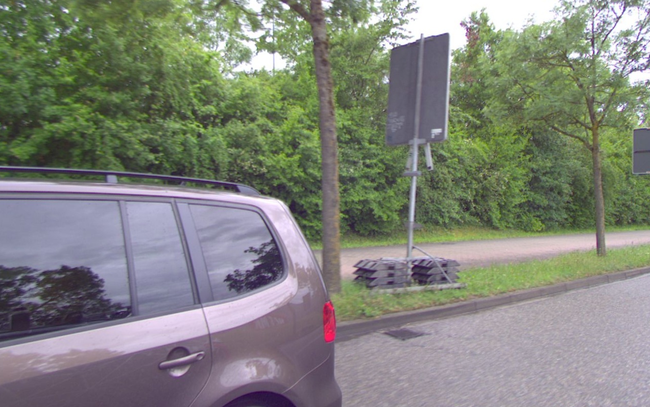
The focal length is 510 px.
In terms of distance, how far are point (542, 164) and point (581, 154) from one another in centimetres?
323

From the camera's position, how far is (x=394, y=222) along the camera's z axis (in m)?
20.1

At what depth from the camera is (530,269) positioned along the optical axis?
1040 cm

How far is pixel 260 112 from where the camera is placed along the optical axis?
15869 mm

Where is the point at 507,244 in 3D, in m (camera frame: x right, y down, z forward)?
(6.13, 1.33, 16.96)

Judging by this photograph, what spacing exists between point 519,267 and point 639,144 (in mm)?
10180

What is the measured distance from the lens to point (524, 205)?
2660 cm

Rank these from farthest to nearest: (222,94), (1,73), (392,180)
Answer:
(392,180) > (222,94) > (1,73)

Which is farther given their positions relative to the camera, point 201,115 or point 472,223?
point 472,223

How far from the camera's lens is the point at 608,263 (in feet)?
38.9

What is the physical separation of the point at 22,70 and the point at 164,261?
385 inches

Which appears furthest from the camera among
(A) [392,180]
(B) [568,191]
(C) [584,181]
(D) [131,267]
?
(C) [584,181]

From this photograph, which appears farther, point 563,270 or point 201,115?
point 201,115

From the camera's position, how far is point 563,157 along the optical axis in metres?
27.1

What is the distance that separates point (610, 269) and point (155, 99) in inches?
453

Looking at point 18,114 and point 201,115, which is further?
point 201,115

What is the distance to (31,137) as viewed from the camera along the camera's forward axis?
11.2m

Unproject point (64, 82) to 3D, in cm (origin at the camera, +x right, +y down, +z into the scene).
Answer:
(-589, -263, 1147)

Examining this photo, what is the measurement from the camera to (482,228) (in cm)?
2331

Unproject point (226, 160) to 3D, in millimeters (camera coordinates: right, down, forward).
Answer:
(-2531, -1064, 13050)

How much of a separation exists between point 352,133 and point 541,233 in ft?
35.1

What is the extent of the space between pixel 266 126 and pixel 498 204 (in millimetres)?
13249

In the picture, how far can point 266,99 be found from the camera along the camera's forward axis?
16.0 metres
